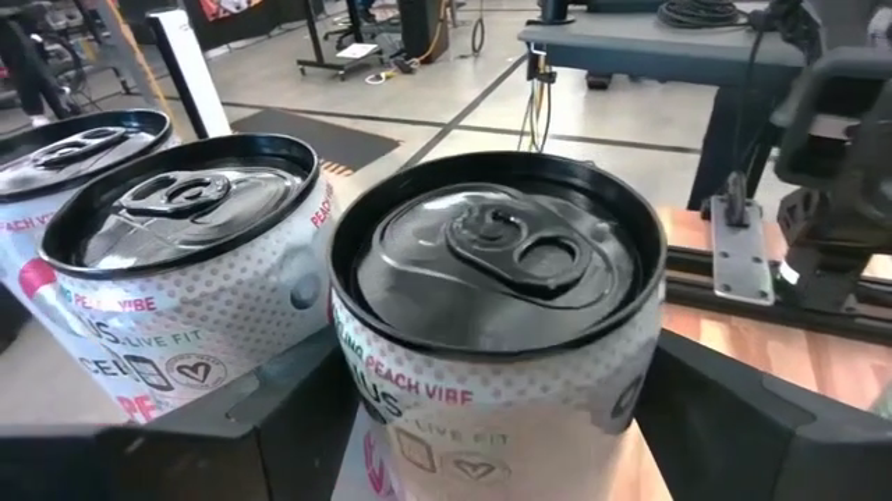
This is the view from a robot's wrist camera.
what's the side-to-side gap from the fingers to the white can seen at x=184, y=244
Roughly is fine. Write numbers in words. Six centimetres left
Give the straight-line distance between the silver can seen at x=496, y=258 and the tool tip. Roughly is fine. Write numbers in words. Four centimetres
